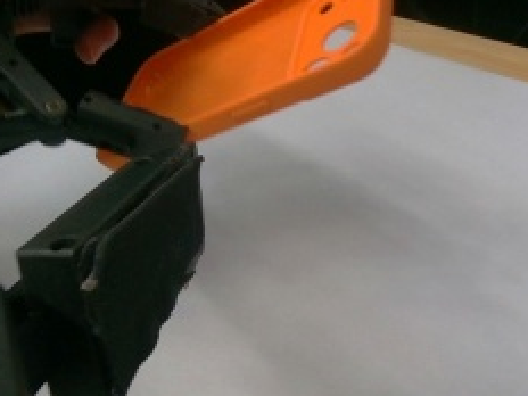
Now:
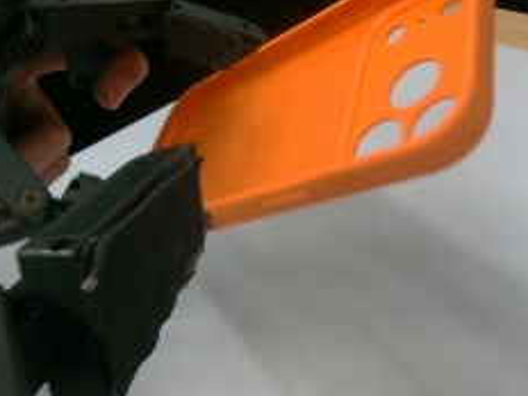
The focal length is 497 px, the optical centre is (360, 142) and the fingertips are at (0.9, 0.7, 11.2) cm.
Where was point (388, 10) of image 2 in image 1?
out of view
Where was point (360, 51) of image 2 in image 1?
[300, 19]
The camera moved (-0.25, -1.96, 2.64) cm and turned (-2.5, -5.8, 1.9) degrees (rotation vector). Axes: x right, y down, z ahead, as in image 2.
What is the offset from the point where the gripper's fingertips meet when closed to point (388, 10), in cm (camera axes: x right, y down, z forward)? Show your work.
Match in image 1: out of view, so can't triangulate
Estimated depth ~ 15.9 cm
Right of the camera = (x - centre x) * depth / focal length = (388 - 360) * 15.9 / 497 = 0.9 cm
Down from the camera = (y - centre y) * depth / focal length = (10 - 142) * 15.9 / 497 = -4.2 cm
Offset = (right, down, depth) - fingertips = (0.9, -4.2, 15.9) - (0.9, 0.7, 11.2) = (0.0, -4.9, 4.7) cm
Between the fingers? no
